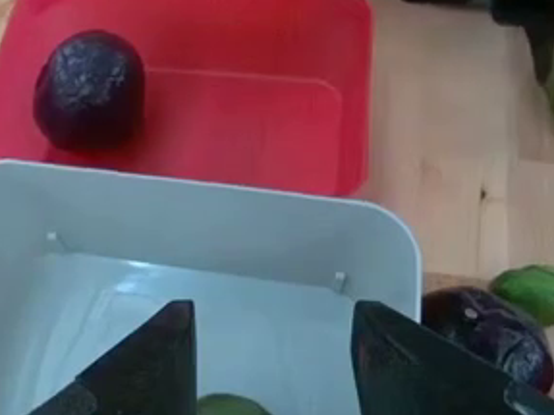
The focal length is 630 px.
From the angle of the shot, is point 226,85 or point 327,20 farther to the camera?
point 226,85

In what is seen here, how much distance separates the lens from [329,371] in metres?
0.296

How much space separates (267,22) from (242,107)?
0.167 ft

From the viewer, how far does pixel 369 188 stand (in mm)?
347

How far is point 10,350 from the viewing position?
29.3 centimetres

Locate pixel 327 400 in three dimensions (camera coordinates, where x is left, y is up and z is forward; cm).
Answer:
(-2.2, -8.9, 29.0)

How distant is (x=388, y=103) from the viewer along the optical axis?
37.3 centimetres

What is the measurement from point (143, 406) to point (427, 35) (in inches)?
14.53

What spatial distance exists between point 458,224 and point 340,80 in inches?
4.16

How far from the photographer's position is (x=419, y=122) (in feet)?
1.205

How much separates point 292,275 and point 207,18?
0.489 feet

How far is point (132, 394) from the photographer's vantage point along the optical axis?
0.228 feet

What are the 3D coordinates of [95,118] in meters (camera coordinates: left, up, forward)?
(0.094, 0.046, 0.314)

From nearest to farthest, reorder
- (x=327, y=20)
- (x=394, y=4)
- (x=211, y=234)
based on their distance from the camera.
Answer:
1. (x=211, y=234)
2. (x=327, y=20)
3. (x=394, y=4)

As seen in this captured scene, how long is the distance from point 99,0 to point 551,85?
0.259m

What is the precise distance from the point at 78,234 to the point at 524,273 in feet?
0.706

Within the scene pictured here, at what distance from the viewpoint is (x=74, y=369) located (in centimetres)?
29.3

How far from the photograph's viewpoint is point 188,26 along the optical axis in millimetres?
350

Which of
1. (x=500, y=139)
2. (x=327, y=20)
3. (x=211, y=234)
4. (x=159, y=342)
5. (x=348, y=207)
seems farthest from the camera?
(x=500, y=139)

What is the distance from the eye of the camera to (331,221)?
10.27 inches

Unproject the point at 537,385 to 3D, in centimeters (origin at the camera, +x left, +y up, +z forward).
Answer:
(-10.0, -6.9, 25.0)

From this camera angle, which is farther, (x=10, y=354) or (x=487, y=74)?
(x=487, y=74)

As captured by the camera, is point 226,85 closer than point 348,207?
No
